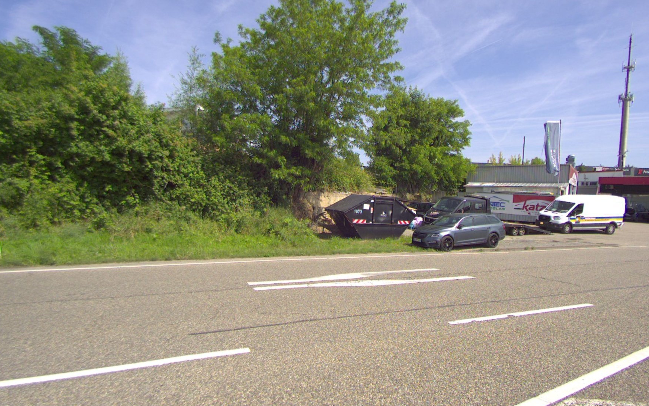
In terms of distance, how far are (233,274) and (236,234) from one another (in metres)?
5.77

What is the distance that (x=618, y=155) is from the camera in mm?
45570

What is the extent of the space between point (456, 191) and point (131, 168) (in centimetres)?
2567

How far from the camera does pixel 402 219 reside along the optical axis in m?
17.5

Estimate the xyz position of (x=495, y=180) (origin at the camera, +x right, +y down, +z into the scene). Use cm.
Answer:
(1647, -205, 3492)

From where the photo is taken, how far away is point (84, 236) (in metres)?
11.6

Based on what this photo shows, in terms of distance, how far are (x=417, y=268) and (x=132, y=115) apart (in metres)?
11.1

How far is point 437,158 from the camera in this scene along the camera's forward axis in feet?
101

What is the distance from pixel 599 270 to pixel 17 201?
18058 millimetres

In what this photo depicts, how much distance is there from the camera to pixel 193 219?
558 inches

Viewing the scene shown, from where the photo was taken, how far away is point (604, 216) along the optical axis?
2418cm

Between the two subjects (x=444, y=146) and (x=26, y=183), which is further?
(x=444, y=146)

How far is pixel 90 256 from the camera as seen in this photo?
9.89m

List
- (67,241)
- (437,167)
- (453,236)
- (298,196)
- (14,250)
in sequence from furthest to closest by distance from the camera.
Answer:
1. (437,167)
2. (298,196)
3. (453,236)
4. (67,241)
5. (14,250)

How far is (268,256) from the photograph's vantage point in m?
11.3

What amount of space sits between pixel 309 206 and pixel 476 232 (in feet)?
27.6

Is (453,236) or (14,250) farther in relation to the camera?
(453,236)

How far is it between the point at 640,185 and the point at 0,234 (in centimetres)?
5681

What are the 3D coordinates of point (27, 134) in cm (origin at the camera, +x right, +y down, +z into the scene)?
(-995, -220, 1249)

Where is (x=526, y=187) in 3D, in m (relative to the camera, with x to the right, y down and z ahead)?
(16.65, -1.18, 29.79)

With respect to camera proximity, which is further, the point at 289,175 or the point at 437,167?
the point at 437,167

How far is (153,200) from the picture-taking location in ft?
46.1

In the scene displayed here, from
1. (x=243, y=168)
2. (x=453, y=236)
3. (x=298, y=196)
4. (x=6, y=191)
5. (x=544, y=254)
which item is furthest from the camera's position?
(x=298, y=196)
